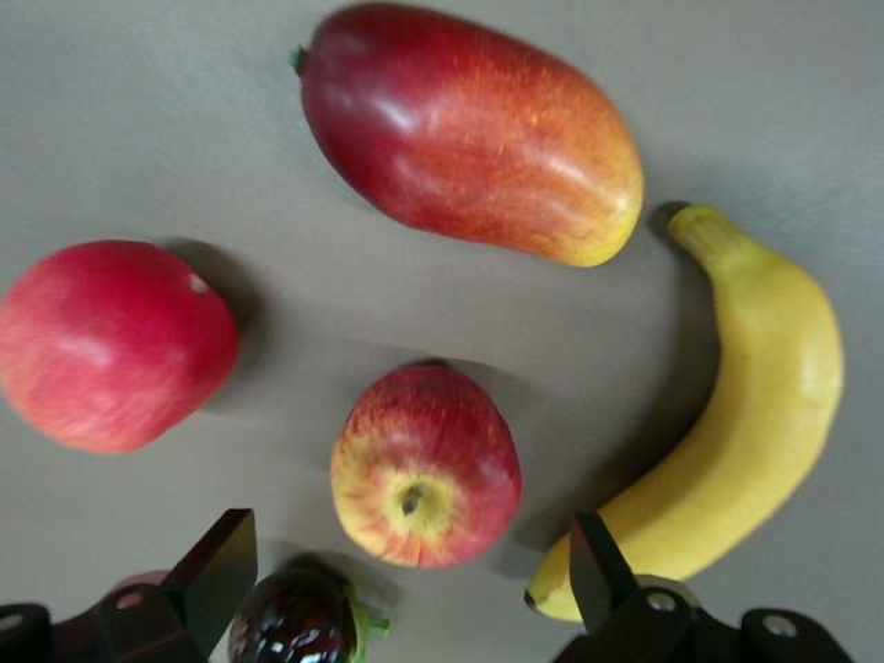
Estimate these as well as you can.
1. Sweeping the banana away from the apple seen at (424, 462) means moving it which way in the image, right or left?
right
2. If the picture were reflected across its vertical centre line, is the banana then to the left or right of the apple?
left
